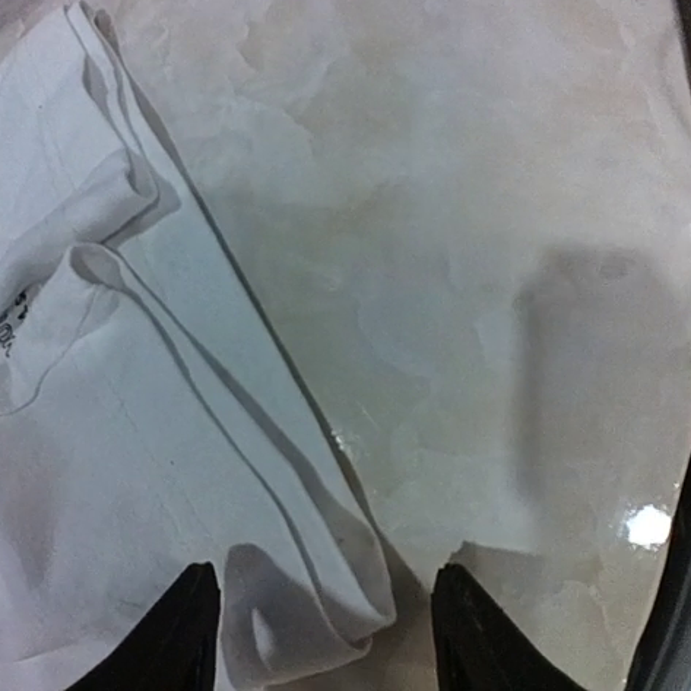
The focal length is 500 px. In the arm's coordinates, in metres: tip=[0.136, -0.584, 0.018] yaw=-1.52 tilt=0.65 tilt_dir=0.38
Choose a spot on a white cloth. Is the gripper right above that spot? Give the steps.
White cloth: at (91, 402)
Spot straight below the gripper: (337, 575)
Gap right in the image ≈ -0.068 m
Gap up in the image ≈ 0.039 m
Image right, in the arm's axes = (cos(yaw), sin(yaw)) = (cos(-1.52), sin(-1.52)) = (0.051, -0.999)
Image up, in the arm's axes = (-sin(yaw), cos(yaw)) = (0.999, 0.051)
Move = gap right * image right + gap up * image up = -0.068 * (0.051, -0.999) + 0.039 * (0.999, 0.051) = (0.035, 0.070) m
Goal = tip + move = (0.136, -0.584) + (0.035, 0.070) = (0.171, -0.514) m
Distance to move = sqrt(0.035^2 + 0.070^2) = 0.078 m
Lined up (within 0.02 m)? 0.078 >= 0.02, so no
